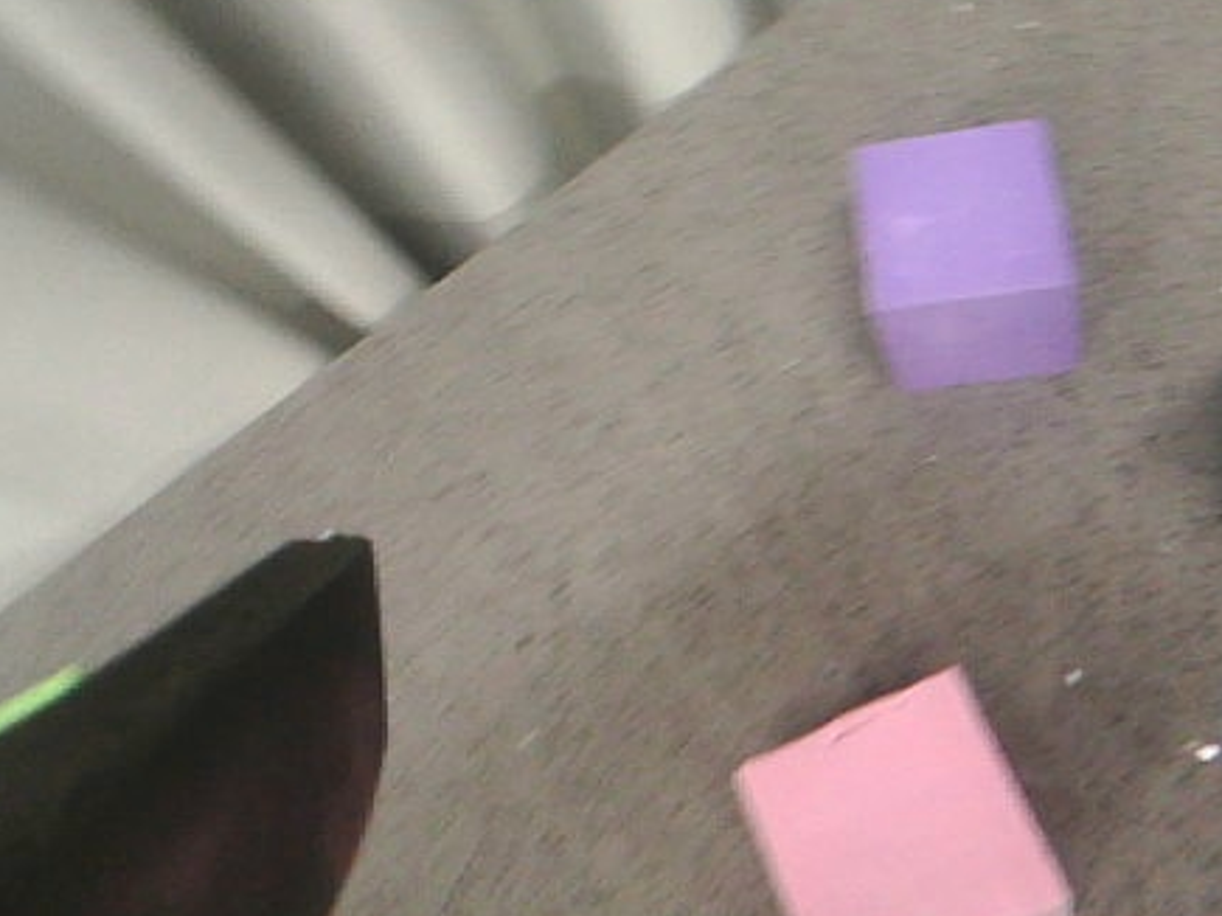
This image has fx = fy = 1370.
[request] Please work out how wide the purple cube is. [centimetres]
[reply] 6.1
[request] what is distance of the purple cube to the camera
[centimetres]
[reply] 39.3
